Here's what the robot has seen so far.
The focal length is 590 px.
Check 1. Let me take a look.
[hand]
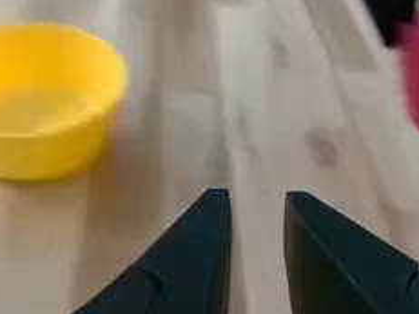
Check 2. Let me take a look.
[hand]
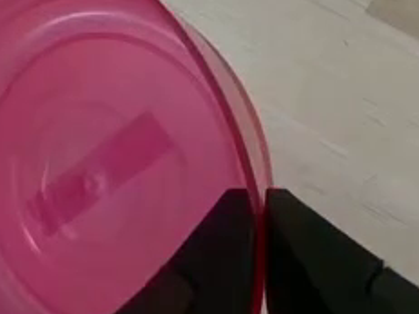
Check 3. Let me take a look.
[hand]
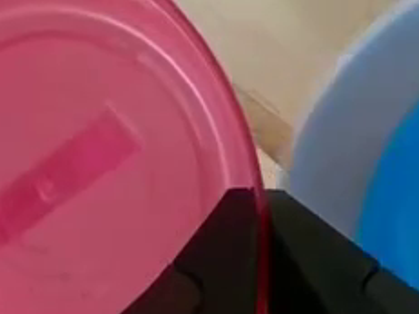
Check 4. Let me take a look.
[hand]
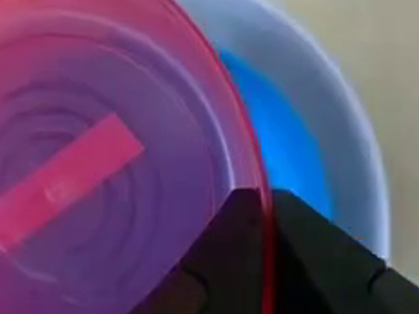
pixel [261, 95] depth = 19 centimeters
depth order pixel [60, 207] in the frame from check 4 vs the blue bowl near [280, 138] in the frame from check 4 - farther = the blue bowl near [280, 138] in the frame from check 4
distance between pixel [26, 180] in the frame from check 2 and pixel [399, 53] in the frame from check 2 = 15 centimeters
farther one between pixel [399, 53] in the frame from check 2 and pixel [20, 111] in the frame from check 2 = pixel [399, 53] in the frame from check 2
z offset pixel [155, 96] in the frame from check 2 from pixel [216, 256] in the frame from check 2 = 6 centimeters
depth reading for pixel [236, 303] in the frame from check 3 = 7 centimeters
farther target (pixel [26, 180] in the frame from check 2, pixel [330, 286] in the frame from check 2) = pixel [26, 180] in the frame from check 2
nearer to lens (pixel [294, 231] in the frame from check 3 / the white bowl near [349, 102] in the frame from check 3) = pixel [294, 231] in the frame from check 3
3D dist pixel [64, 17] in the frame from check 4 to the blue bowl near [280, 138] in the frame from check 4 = 8 centimeters
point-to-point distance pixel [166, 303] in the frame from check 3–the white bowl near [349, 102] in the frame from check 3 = 10 centimeters
